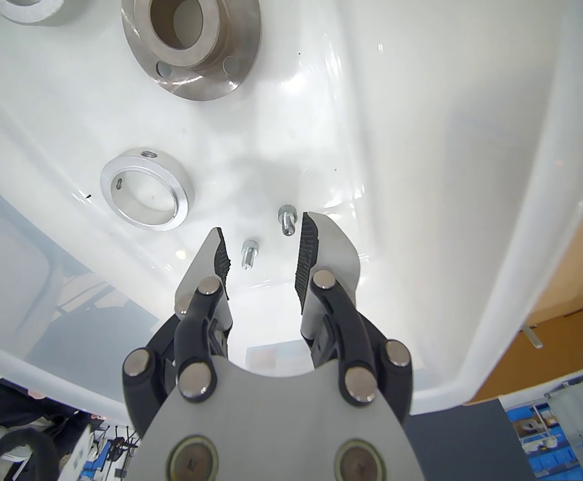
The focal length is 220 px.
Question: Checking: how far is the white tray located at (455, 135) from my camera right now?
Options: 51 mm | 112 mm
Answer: 112 mm

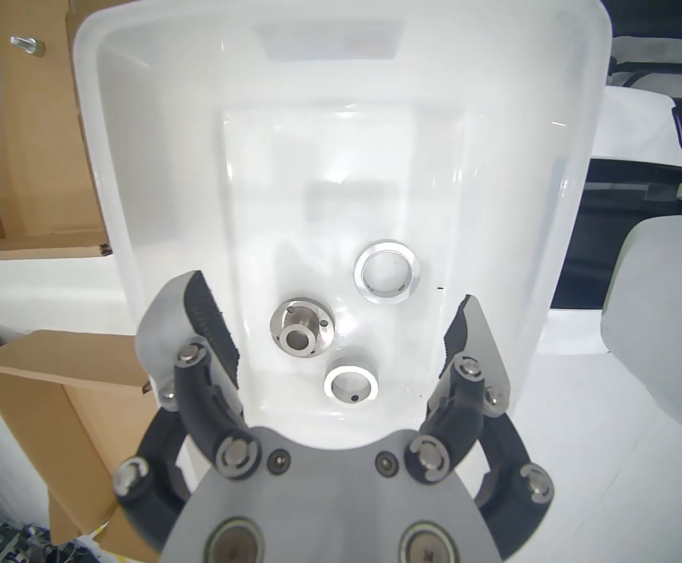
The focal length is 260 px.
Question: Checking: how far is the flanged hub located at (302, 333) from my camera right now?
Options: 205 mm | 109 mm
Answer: 205 mm

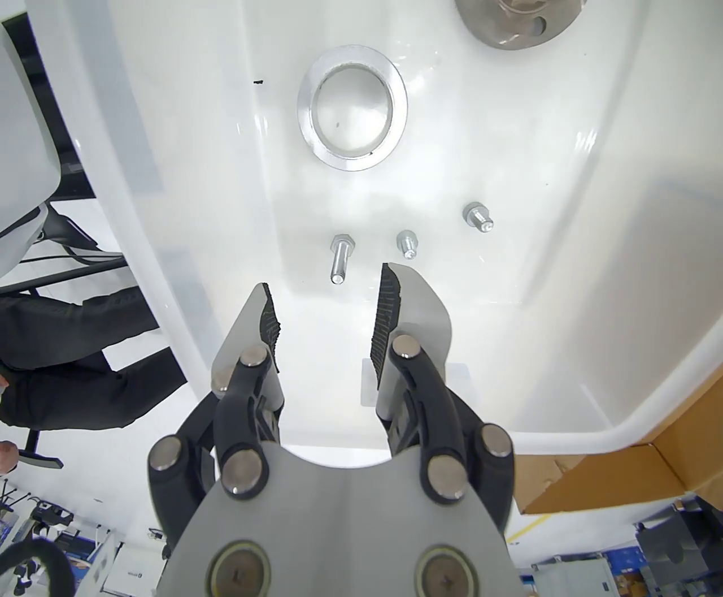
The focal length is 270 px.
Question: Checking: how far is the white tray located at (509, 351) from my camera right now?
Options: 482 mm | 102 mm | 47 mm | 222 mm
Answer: 222 mm

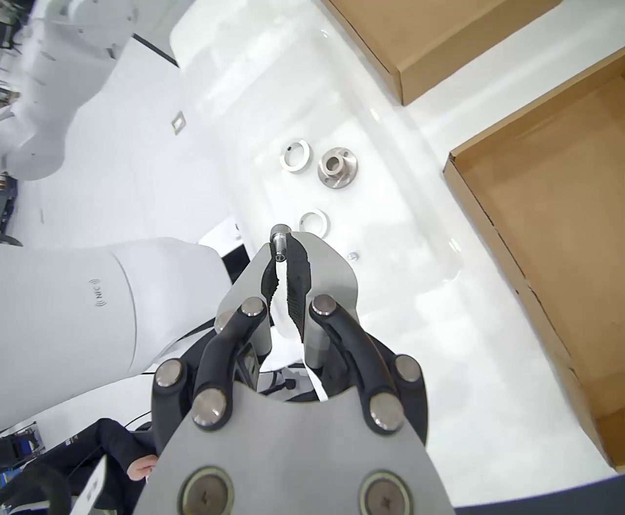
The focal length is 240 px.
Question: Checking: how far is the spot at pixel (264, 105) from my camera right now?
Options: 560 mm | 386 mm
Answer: 386 mm

